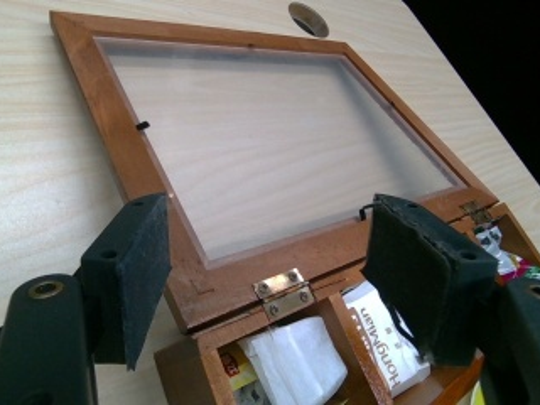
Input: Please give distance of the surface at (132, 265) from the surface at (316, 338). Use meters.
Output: about 0.105 meters
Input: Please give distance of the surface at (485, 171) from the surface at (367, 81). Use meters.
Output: about 0.188 meters
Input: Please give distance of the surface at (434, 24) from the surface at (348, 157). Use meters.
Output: about 0.525 meters
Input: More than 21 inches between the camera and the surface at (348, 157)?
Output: no
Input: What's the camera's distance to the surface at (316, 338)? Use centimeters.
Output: about 15.4 centimeters
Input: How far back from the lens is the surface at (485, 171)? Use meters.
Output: about 0.418 meters
